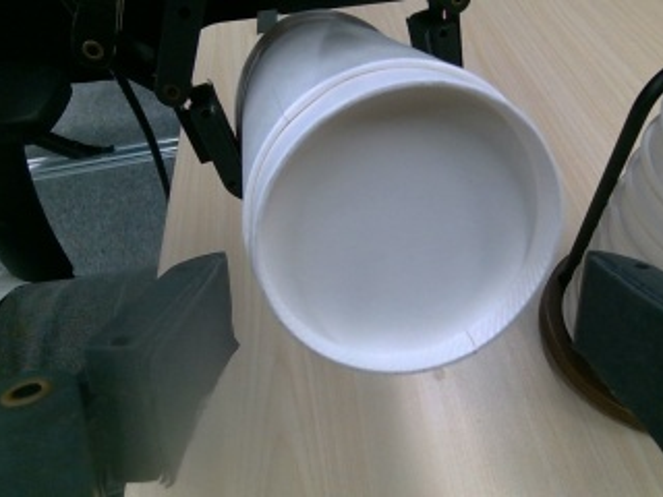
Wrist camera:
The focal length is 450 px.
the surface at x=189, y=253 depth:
0.290 metres
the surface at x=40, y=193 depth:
1.233 metres
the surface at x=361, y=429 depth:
0.212 metres
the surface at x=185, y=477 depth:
0.209 metres
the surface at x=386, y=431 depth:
0.210 metres
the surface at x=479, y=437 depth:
0.203 metres
